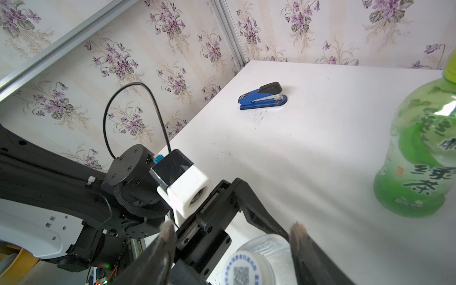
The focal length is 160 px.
Prompt: What is the depth value of the blue stapler, in cm?
Response: 48.0

Prompt: If you measured the blue stapler with a tape, what would you get along its longest side, in cm?
Response: 13.7

Prompt: Between the white cap and the green bottle, which is nearer the lens?
Response: white cap

Prompt: I'm wondering how far the blue stapler at column 266, row 96 is from the green bottle at column 415, row 177. Use cm.
Response: 35.8

